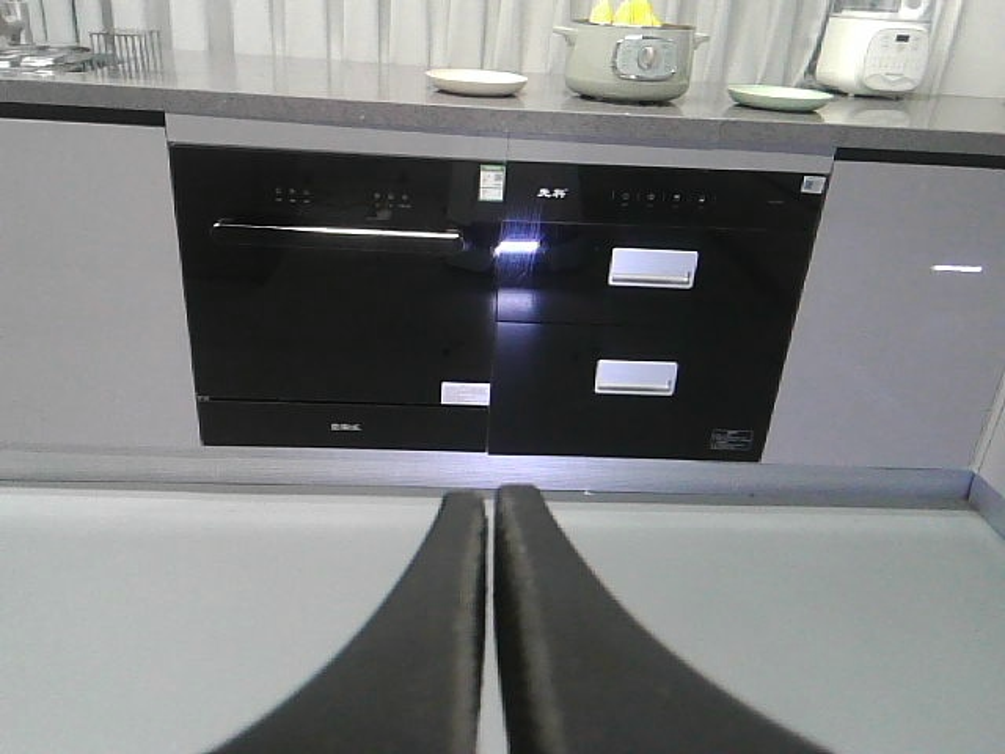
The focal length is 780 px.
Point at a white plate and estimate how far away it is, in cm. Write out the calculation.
Pixel: (479, 85)
Opposite edges: (432, 82), (525, 82)
Size in the image = 525 - 432 = 93 px
Actual size ≈ 17.2 cm
Distance = focal length · actual size / size in the image = 780 · 17.2 / 93 = 144.3 cm
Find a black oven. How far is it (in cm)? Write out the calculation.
Pixel: (382, 302)
Opposite edges: (186, 294), (791, 320)
Size in the image = √((791 - 186)² + (320 - 294)²) = 606 px
Actual size ≈ 115.5 cm
Distance = focal length · actual size / size in the image = 780 · 115.5 / 606 = 148.7 cm
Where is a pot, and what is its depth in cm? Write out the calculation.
Pixel: (625, 63)
Opposite edges: (568, 59), (692, 64)
Size in the image = √((692 - 568)² + (64 - 59)²) = 124 px
Actual size ≈ 22.7 cm
Distance = focal length · actual size / size in the image = 780 · 22.7 / 124 = 142.8 cm
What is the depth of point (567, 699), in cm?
6.5
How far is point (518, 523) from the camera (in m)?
0.103
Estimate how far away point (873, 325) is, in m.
1.539
